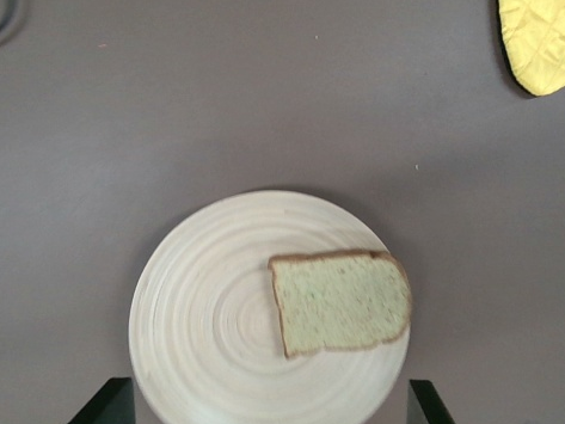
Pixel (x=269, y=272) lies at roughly 51 cm from the camera.
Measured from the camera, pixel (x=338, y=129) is 51 cm away.
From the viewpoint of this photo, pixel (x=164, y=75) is 49 cm away.
